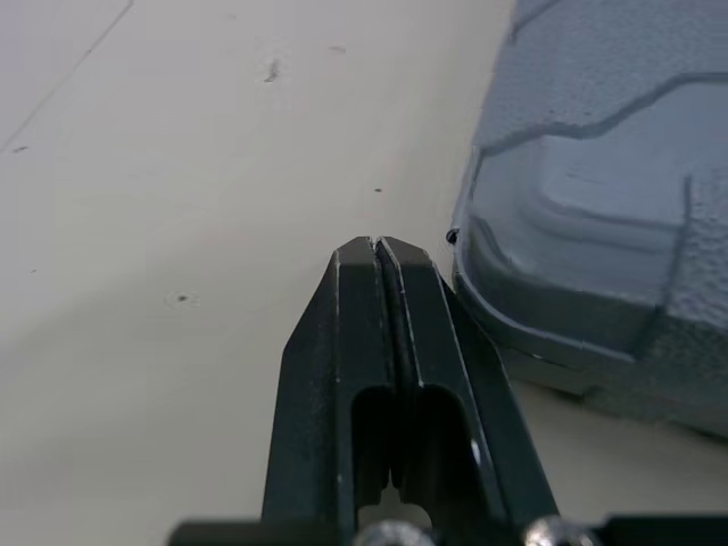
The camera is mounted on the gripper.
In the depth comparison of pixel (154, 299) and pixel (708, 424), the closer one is pixel (708, 424).
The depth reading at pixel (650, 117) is 6.6cm.
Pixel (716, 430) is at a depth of 7.3cm.
